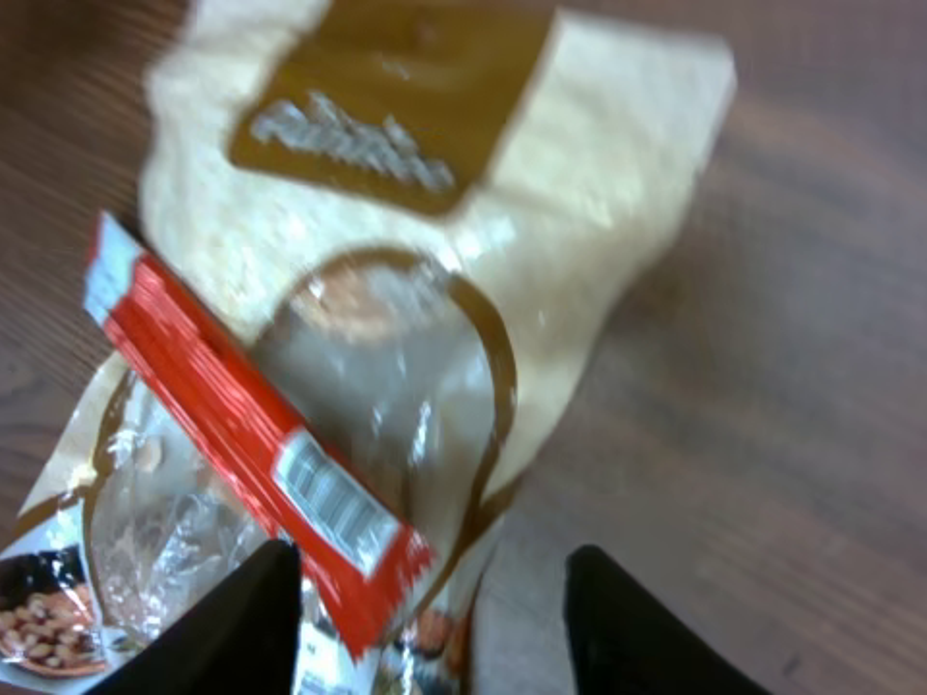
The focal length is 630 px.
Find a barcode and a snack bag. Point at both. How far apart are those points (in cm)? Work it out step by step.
Barcode: pixel (348, 518), depth ≈ 13.3 cm
Snack bag: pixel (425, 165), depth ≈ 15.2 cm
Gap in the image plane ≈ 8.2 cm
Depth gap = 15.2 - 13.3 = 1.9 cm
Straight-line distance = sqrt(gap in the image plane^2 + depth gap^2) = sqrt(8.2^2 + 1.9^2) = 8.4 cm
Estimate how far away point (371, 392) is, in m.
0.161
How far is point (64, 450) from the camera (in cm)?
19.1
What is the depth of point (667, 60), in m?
0.149
